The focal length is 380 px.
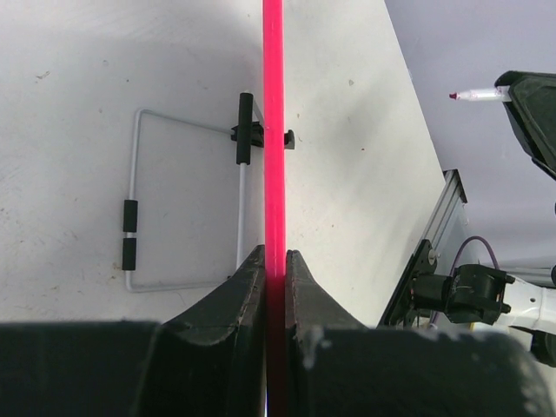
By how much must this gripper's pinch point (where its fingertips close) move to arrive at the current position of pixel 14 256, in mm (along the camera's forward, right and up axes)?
(106, -177, -13)

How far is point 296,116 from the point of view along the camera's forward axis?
0.456 m

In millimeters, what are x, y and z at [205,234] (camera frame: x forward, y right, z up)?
(361, -69, -24)

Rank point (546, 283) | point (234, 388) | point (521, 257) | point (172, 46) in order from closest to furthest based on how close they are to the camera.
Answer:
point (234, 388) → point (172, 46) → point (546, 283) → point (521, 257)

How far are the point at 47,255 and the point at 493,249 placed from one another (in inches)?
35.88

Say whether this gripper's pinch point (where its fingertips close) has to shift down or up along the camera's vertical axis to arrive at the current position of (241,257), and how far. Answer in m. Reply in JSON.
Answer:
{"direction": "down", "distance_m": 0.030}

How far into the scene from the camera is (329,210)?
49.7 centimetres

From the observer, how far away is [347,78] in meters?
0.534

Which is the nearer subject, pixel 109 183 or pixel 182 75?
pixel 109 183

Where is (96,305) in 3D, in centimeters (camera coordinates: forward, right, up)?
(29.0, -13.8, -7.4)

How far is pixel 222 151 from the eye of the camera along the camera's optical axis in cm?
37.7

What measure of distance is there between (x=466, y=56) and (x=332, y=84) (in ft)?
0.977

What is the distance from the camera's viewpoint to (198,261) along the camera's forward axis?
1.159 ft

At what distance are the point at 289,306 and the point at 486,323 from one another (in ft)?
1.895

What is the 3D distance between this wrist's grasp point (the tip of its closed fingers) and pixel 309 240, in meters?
0.320

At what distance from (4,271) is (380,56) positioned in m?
0.570

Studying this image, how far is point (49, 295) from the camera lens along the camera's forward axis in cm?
26.9

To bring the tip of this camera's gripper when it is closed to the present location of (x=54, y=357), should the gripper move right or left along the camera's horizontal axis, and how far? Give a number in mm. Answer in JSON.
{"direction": "left", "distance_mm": 20}

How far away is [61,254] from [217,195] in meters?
0.145

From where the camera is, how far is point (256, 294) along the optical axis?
0.318 ft

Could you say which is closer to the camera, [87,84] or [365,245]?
[87,84]

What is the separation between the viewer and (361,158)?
55.4 cm

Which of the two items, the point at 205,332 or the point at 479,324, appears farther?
the point at 479,324

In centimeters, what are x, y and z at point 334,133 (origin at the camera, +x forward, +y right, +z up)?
(50.9, 7.8, 10.2)

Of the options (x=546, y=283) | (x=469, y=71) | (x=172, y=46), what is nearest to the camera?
(x=172, y=46)

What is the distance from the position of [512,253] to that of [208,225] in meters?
0.785

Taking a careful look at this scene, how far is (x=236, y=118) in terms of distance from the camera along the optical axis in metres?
0.391
